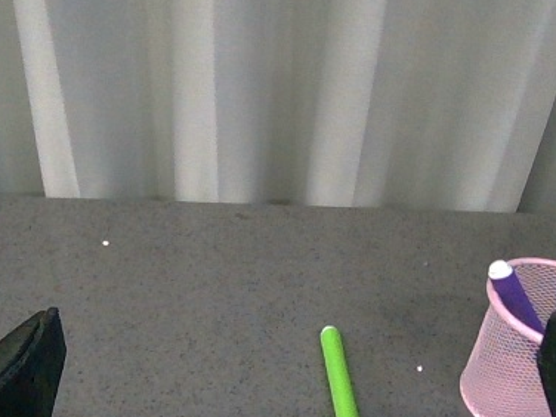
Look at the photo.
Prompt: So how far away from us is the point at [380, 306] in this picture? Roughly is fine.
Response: Somewhere near 52 centimeters.

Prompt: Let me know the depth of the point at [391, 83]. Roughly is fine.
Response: Estimated at 59 centimeters.

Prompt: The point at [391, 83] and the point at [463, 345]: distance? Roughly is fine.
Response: 26 centimeters or so.

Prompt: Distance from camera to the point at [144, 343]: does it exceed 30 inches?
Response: No.

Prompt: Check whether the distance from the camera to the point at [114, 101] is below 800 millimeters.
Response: Yes.

